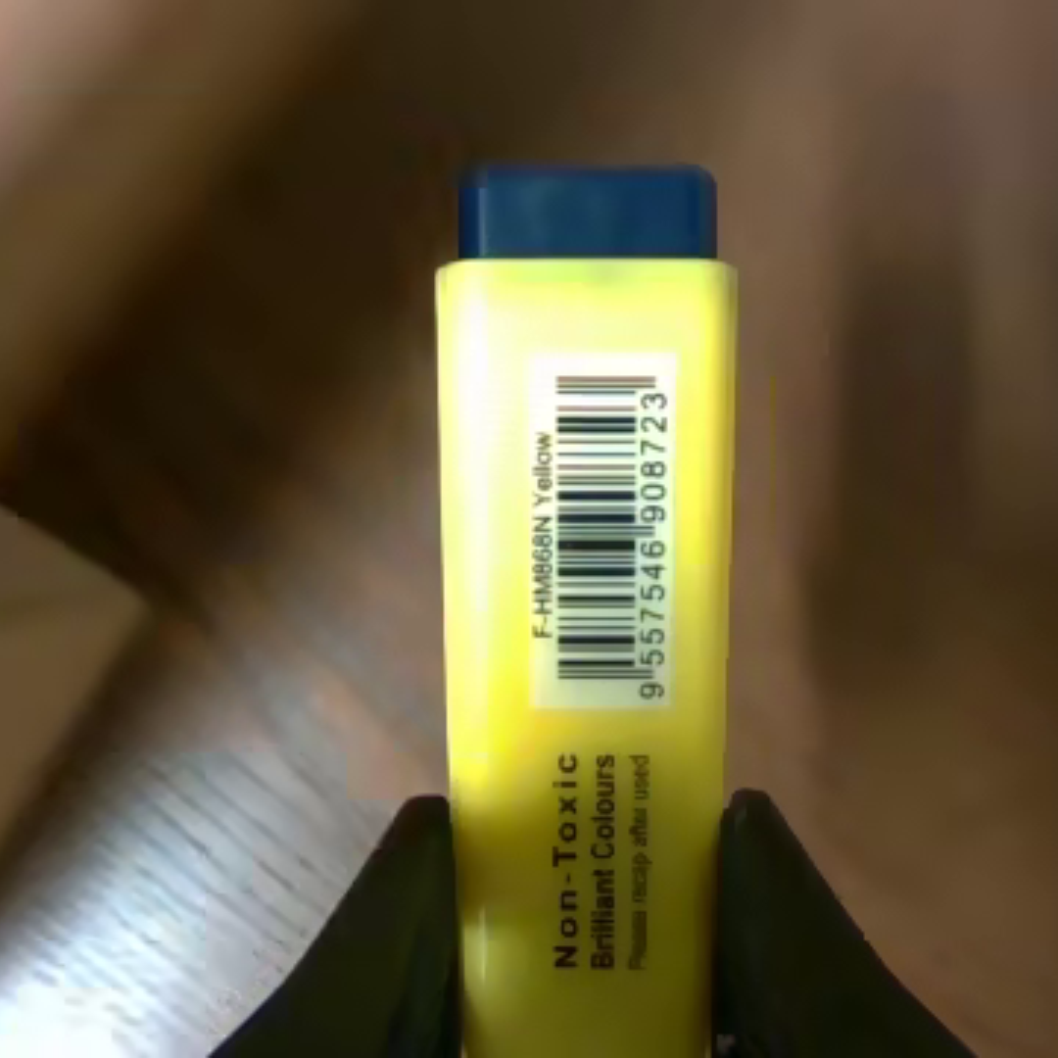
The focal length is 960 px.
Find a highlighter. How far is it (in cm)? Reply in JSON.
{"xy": [586, 283], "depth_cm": 7.3}
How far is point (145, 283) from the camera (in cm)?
19.4
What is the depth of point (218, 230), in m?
0.20
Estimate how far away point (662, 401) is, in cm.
7.4
